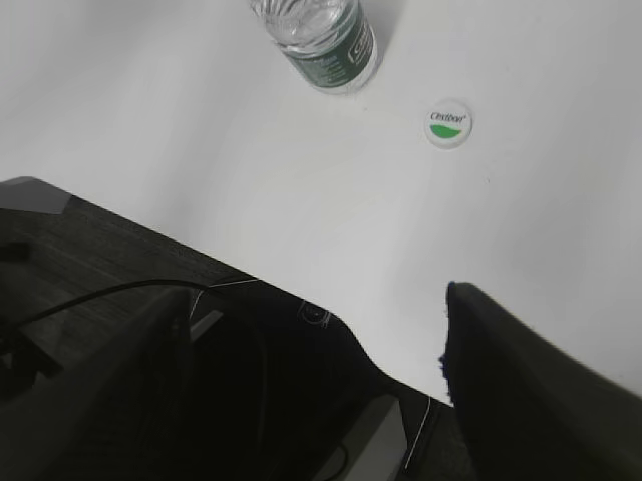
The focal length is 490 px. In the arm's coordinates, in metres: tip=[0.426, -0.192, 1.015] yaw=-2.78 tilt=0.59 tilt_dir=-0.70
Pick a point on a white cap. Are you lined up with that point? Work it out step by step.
White cap: pixel (448, 120)
Going straight down, the gripper lands at: (416, 283)
Offset right in the image ≈ 0.026 m
Offset up in the image ≈ 0.113 m
Image right, in the arm's axes = (cos(yaw), sin(yaw)) = (cos(-2.78), sin(-2.78)) = (-0.935, -0.354)
Image up, in the arm's axes = (-sin(yaw), cos(yaw)) = (0.354, -0.935)
Move = offset right · image right + offset up · image up = 0.026 · (-0.935, -0.354) + 0.113 · (0.354, -0.935) = (0.016, -0.115) m
New position = tip + move = (0.426, -0.192) + (0.016, -0.115) = (0.442, -0.307) m
Length of the move = √(0.016² + (-0.115)²) = 0.116 m
Lined up (within 0.02 m)? 0.116 ≥ 0.02, so no
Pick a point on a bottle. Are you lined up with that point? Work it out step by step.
Bottle: pixel (324, 35)
Going straight down, the gripper lands at: (416, 283)
Offset right in the image ≈ -0.040 m
Offset up in the image ≈ 0.146 m
Image right, in the arm's axes = (cos(yaw), sin(yaw)) = (cos(-2.78), sin(-2.78)) = (-0.935, -0.354)
Image up, in the arm's axes = (-sin(yaw), cos(yaw)) = (0.354, -0.935)
Move = offset right · image right + offset up · image up = -0.040 · (-0.935, -0.354) + 0.146 · (0.354, -0.935) = (0.089, -0.122) m
New position = tip + move = (0.426, -0.192) + (0.089, -0.122) = (0.515, -0.314) m
Length of the move = √(0.089² + (-0.122)²) = 0.151 m
Lined up (within 0.02 m)? 0.151 ≥ 0.02, so no
